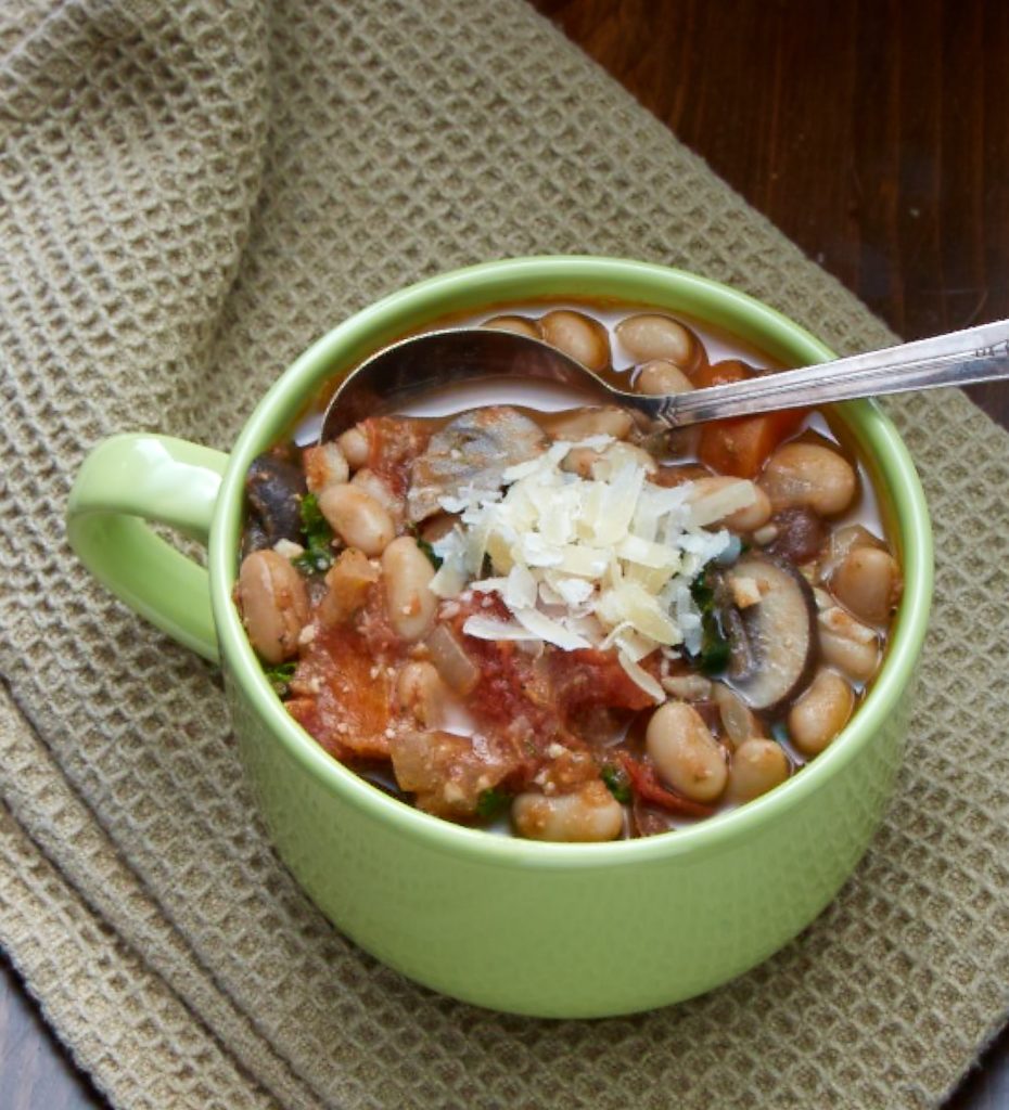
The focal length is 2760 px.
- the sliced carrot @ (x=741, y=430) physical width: 2.0 centimeters.
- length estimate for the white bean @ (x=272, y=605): 1.8 centimeters.
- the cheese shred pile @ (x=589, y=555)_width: 4.4 centimeters.
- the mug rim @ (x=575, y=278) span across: 11.4 centimeters.
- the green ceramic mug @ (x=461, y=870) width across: 11.8 centimeters.
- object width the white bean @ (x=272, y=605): 1.0 centimeters.
